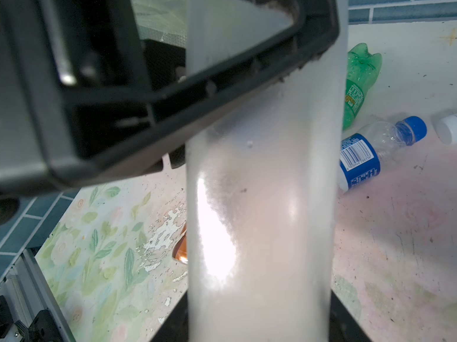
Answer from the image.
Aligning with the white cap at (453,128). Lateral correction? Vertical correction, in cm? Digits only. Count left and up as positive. [-23.1, 2.9]
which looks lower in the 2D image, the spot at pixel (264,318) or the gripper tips the spot at pixel (264,318)
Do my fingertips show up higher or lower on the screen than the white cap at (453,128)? lower
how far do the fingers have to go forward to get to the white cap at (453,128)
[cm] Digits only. 16.4
